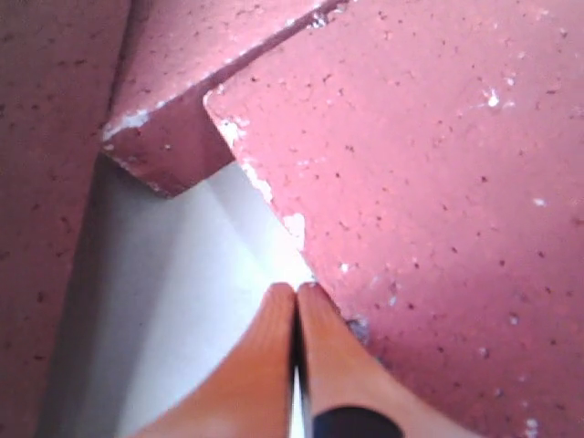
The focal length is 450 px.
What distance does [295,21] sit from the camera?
128 mm

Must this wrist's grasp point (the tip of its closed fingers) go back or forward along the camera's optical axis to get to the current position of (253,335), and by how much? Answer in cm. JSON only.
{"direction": "back", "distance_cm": 3.1}

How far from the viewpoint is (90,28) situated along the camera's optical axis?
115mm

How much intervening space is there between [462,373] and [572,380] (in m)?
0.021

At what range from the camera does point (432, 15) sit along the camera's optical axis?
0.405ft

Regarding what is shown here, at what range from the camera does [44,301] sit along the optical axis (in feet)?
0.368

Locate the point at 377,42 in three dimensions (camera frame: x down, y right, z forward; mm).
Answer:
(-43, 24, 123)

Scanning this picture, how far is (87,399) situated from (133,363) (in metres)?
0.019

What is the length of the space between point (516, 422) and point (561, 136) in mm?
64

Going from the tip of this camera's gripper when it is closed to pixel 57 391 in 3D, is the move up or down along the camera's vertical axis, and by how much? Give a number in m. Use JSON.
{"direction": "down", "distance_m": 0.033}

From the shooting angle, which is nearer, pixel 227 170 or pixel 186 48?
pixel 186 48

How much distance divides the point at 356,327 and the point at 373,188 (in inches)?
1.29

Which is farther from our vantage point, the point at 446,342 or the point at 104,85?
the point at 104,85

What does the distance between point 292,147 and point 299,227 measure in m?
0.022

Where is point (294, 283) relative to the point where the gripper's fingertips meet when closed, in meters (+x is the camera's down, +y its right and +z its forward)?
(-0.003, 0.000, 0.032)

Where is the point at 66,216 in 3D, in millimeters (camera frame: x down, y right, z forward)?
(5, -57, 115)

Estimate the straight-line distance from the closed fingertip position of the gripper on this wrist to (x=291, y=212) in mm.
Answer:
30

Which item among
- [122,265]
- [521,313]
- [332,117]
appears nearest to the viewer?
[521,313]

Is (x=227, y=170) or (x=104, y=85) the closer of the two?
(x=104, y=85)

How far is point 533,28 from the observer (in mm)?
117

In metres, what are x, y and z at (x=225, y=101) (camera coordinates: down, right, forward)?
(-0.027, -0.018, 0.125)

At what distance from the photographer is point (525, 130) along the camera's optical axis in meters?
0.108

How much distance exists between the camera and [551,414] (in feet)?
0.295

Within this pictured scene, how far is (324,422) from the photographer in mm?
61

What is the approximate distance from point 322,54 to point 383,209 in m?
0.049

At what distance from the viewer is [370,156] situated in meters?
0.112

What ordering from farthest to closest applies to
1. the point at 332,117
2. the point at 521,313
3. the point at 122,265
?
1. the point at 122,265
2. the point at 332,117
3. the point at 521,313
